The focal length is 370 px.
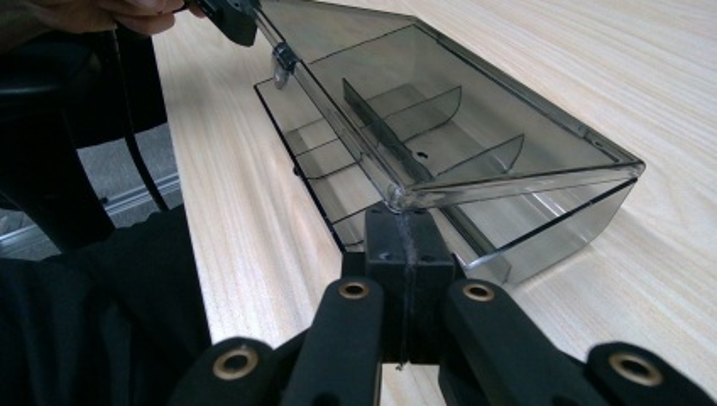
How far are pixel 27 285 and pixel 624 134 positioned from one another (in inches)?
15.82

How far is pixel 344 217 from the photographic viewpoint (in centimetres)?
21.5

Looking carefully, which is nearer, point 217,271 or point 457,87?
point 217,271

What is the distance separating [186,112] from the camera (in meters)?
0.317

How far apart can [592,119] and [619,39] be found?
110mm

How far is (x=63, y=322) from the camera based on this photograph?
23.8 cm

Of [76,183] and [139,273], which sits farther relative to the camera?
[76,183]

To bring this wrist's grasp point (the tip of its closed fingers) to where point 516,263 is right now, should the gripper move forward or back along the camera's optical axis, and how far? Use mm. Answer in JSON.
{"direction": "forward", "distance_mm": 44}

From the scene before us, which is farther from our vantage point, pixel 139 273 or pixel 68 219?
pixel 68 219

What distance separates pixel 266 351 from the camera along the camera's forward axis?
0.057 meters

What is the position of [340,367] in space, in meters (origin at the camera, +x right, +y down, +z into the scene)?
(-0.002, 0.023, 0.052)

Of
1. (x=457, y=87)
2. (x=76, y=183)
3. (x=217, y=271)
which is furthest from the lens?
(x=76, y=183)

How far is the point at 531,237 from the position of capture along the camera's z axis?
0.144m

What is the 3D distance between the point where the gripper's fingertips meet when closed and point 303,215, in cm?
11.8

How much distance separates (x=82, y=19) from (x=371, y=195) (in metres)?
0.227

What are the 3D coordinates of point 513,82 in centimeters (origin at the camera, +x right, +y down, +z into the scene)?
(8.6, -6.7, 20.3)

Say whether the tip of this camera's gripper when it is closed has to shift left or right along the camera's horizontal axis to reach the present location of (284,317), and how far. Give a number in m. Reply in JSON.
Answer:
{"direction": "left", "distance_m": 0.045}

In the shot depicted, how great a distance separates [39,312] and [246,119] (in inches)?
7.47

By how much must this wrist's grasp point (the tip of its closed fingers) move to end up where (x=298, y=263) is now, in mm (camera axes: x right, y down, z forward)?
(-41, 26, 89)

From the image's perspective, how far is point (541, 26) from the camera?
326mm

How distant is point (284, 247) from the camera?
0.686ft

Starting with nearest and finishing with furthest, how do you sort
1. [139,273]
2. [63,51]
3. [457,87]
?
[457,87] < [139,273] < [63,51]

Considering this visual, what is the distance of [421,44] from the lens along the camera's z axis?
24.9 centimetres

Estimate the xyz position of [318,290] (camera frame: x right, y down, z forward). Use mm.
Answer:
(-20, 45, 189)

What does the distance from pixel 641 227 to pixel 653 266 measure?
2.3cm

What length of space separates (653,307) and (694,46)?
23.3cm

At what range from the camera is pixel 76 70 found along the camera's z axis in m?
0.303
